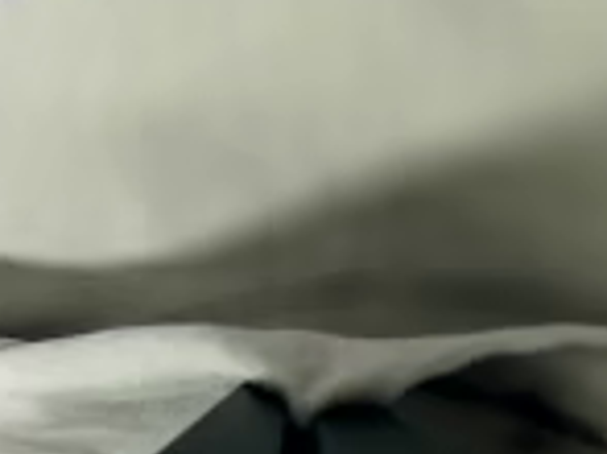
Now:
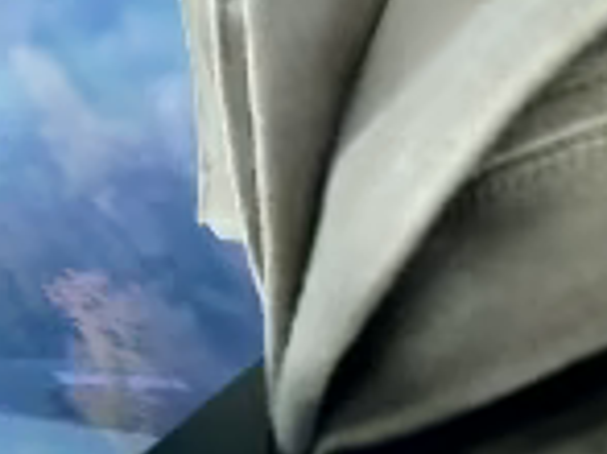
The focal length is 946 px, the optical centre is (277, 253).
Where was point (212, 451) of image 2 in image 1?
on the gripper
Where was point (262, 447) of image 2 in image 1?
on the gripper
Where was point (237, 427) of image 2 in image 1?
on the gripper
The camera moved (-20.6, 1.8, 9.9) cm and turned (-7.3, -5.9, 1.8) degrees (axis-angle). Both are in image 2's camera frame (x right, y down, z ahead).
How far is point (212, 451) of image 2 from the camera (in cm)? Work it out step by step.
Match in image 1: it moves with the camera, so can't triangulate
Depth ≈ 12.2 cm
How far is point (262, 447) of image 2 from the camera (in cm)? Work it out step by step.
Match in image 1: it moves with the camera, so can't triangulate
Depth ≈ 12.6 cm
